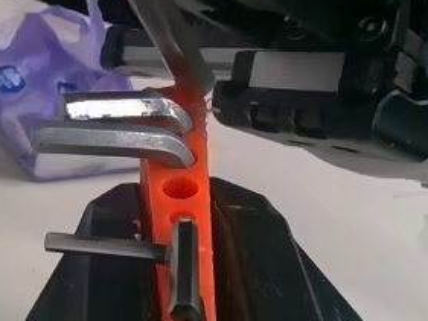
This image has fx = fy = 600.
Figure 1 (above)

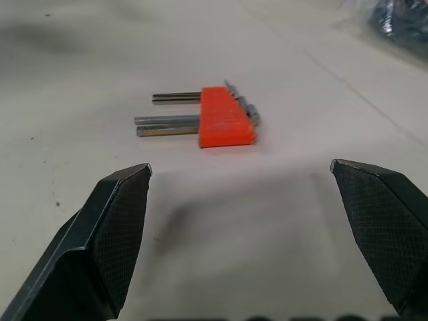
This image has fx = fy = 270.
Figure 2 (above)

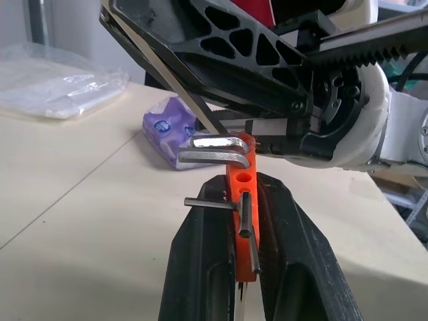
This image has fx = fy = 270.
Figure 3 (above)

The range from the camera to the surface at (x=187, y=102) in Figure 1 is 8 centimeters.
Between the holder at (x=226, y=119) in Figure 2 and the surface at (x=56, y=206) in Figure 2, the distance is 9 centimeters.
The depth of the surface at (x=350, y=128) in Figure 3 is 11 centimeters.
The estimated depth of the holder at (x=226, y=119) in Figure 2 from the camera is 14 centimeters.
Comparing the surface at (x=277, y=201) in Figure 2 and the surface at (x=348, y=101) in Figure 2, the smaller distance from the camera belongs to the surface at (x=277, y=201) in Figure 2.
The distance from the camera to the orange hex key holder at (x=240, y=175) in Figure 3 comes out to 8 centimeters.
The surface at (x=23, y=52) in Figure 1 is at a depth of 37 centimeters.
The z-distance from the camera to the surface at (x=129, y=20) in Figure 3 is 6 centimeters.
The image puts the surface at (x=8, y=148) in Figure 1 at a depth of 35 centimeters.
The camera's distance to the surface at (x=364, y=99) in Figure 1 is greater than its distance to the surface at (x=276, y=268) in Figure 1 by 3 centimeters.
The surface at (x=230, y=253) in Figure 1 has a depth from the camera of 7 centimeters.
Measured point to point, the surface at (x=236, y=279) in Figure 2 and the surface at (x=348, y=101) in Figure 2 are 15 centimeters apart.
